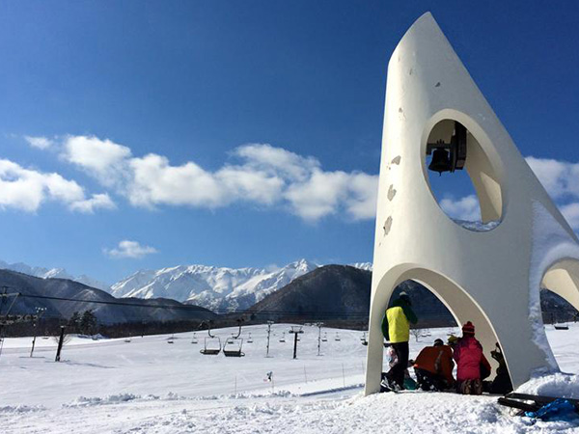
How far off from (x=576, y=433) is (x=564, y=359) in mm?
27950

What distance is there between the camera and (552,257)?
9.17 m

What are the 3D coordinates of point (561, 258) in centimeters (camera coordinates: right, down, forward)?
(520, 80, 927)

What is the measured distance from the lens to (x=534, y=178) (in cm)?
1007

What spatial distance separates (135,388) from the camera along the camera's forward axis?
26575mm

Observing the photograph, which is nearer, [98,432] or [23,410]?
[98,432]

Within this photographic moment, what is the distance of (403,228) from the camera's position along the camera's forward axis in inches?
399

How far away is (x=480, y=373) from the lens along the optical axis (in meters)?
9.20

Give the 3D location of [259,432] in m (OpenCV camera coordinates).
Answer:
(-0.43, 3.05, 6.73)

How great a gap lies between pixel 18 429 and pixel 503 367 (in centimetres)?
894

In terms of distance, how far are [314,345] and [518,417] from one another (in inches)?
2114

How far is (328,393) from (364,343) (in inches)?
1552

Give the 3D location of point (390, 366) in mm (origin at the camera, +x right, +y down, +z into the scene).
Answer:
(2183, 3234, 10398)

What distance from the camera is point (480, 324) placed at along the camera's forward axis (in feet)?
43.8

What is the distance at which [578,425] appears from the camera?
6278 mm

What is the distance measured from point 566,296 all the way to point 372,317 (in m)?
5.13

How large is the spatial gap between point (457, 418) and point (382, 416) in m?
1.14

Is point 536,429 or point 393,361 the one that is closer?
point 536,429

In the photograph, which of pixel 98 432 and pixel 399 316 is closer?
pixel 98 432

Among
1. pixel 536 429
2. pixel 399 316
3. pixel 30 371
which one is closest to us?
pixel 536 429

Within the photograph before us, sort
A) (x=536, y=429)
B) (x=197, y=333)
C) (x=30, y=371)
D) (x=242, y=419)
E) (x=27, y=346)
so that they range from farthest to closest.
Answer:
(x=197, y=333), (x=27, y=346), (x=30, y=371), (x=242, y=419), (x=536, y=429)

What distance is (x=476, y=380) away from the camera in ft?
28.8

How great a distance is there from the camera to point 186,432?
22.3 ft
